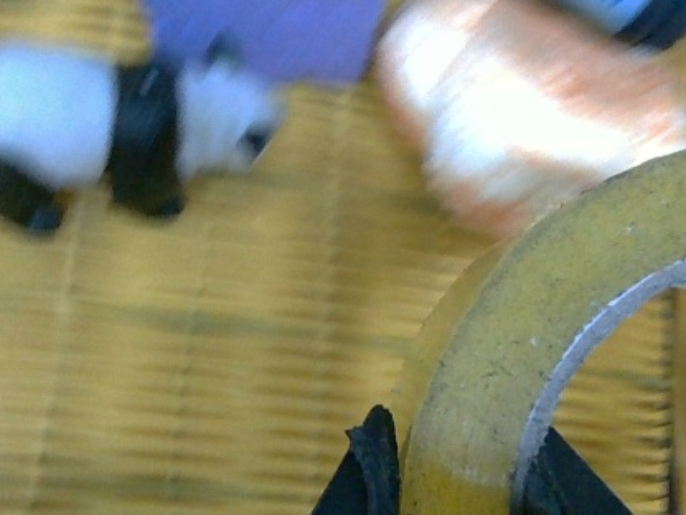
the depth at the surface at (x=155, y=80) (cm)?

Maybe 15.3 cm.

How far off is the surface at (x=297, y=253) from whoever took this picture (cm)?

Roughly 19.3 cm from the viewpoint.

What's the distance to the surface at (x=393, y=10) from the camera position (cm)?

I'd estimate 18.3 cm.

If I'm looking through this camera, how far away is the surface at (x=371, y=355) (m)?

0.188 m or so.

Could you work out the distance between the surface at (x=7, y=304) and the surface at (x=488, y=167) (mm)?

~128 mm

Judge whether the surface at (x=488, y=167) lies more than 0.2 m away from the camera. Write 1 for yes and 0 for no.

0

